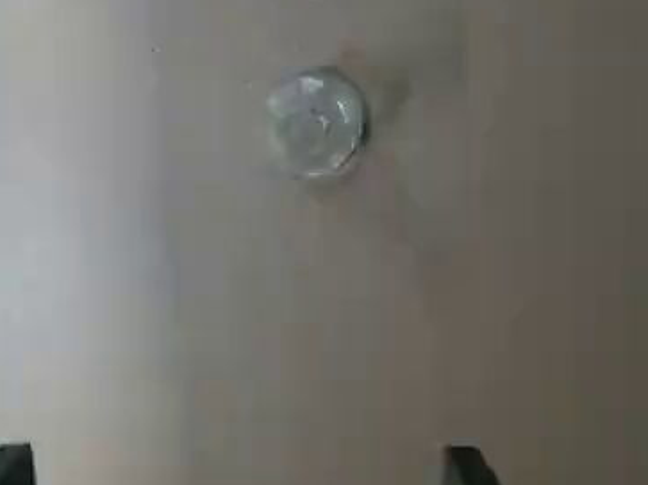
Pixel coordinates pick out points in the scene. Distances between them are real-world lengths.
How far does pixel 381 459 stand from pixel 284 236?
228mm

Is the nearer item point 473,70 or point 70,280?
point 473,70

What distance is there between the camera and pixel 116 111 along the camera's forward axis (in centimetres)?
59.4

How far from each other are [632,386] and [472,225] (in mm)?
205

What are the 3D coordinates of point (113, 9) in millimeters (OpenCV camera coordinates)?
(-182, -201, 577)

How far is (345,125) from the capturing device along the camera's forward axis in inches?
23.28

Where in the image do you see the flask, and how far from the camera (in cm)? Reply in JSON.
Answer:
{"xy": [316, 122], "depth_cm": 59.3}

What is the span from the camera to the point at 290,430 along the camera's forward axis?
0.649 metres

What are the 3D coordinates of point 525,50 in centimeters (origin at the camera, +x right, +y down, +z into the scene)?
(16.8, -16.1, 58.0)

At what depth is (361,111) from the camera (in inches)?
23.27

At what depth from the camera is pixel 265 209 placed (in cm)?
60.9

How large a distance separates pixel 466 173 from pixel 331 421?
10.12 inches

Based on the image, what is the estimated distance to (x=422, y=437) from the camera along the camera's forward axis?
0.648 m

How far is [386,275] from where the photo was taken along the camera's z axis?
61.9 cm

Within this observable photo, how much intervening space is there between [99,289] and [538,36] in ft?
1.454

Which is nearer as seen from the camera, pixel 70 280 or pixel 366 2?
pixel 366 2

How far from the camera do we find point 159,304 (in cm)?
62.8
